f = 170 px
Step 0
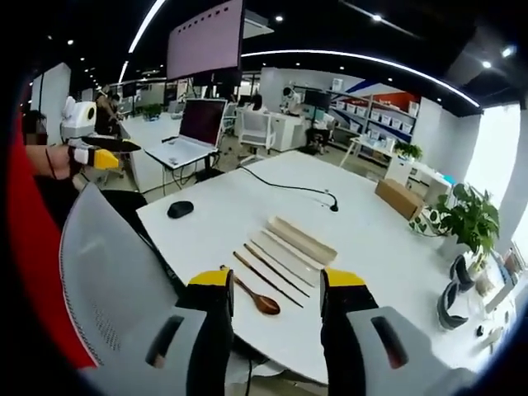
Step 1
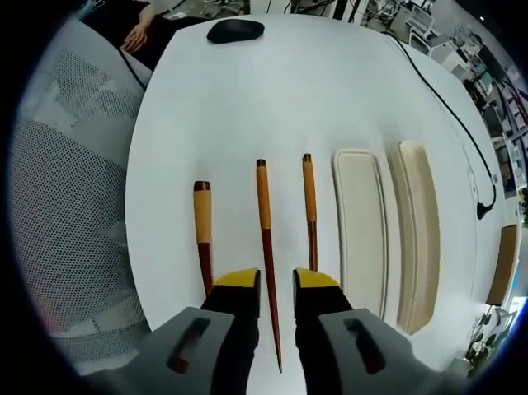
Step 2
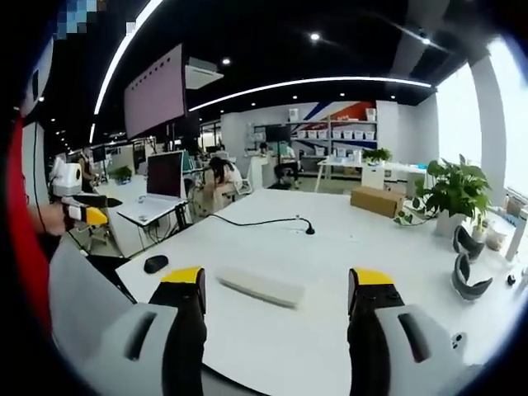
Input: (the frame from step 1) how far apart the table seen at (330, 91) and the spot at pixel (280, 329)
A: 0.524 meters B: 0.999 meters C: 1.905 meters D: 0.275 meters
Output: D
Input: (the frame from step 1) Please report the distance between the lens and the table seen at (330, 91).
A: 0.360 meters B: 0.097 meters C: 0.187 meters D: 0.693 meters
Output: C
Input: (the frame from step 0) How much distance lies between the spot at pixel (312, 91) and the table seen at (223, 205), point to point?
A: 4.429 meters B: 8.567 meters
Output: A
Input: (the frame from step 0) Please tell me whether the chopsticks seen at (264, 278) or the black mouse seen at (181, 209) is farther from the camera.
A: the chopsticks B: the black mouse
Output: B
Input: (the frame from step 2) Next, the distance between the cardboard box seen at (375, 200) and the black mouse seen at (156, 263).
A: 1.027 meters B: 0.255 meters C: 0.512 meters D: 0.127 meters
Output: A
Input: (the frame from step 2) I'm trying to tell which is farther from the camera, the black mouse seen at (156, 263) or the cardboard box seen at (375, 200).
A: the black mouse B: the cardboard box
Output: B
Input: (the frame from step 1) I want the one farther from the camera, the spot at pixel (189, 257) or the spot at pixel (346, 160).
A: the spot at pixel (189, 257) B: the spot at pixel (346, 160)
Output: B
